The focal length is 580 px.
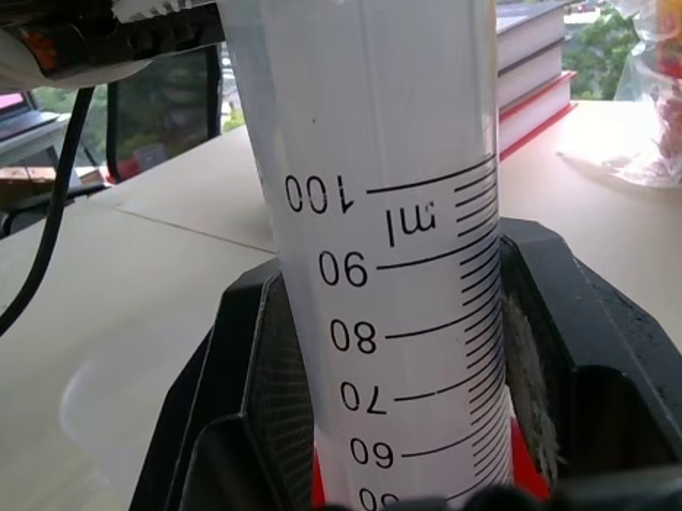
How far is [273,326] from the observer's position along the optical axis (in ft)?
0.26

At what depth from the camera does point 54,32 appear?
91 millimetres

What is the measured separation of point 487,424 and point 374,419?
0.02m

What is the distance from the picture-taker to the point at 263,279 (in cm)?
8.6

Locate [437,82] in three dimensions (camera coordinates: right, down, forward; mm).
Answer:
(11, -20, 68)

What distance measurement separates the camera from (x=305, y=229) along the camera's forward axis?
0.244 ft

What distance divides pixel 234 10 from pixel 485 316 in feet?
0.17

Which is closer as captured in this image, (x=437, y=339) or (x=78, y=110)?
(x=437, y=339)

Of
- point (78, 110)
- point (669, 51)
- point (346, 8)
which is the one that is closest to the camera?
point (346, 8)

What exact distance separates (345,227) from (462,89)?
0.072ft

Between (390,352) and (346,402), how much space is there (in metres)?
0.01

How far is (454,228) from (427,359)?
0.02 metres

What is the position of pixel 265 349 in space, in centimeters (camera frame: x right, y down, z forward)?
(-1.0, 1.2, 7.4)

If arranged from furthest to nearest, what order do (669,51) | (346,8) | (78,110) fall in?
1. (669,51)
2. (78,110)
3. (346,8)

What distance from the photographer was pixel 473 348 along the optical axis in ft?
0.27

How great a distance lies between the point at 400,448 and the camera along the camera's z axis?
0.285ft

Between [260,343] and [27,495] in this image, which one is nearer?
[260,343]

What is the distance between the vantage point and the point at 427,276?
7.5 cm

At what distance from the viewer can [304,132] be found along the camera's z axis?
0.229 feet

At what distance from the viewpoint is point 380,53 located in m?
0.07

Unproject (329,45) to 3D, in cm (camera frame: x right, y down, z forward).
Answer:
(-0.1, -2.4, 6.6)

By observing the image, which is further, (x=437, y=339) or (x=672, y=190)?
(x=672, y=190)

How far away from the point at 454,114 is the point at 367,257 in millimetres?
21
